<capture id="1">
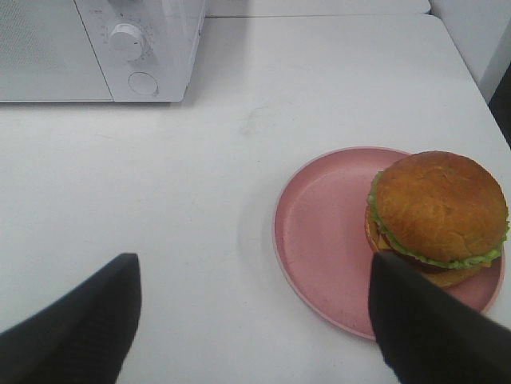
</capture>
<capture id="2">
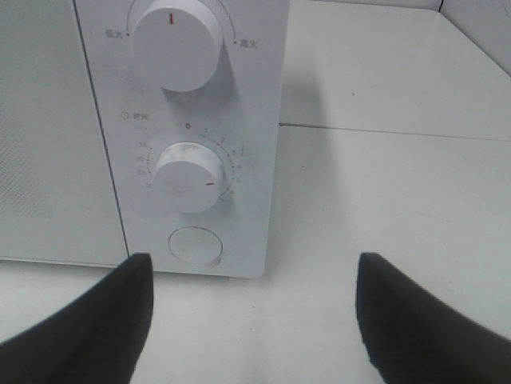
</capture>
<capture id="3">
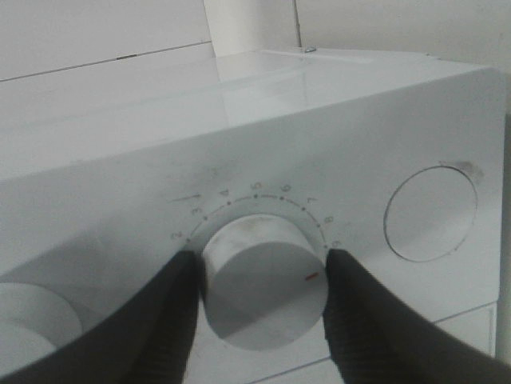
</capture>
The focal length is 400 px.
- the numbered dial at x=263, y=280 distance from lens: 109 millimeters
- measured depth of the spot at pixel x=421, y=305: 146 millimeters
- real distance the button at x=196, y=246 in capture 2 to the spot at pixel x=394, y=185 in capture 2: 234 millimeters
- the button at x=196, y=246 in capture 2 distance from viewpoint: 260 millimeters
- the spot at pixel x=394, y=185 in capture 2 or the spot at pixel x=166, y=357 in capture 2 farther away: The spot at pixel x=394, y=185 in capture 2
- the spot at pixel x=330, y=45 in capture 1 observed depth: 616 millimeters
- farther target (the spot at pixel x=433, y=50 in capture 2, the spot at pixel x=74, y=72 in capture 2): The spot at pixel x=433, y=50 in capture 2
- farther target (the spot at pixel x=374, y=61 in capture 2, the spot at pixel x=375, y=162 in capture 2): The spot at pixel x=374, y=61 in capture 2
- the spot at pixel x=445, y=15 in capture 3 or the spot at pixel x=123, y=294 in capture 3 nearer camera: The spot at pixel x=123, y=294 in capture 3
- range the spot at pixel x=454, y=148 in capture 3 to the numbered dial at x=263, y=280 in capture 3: 75 millimeters
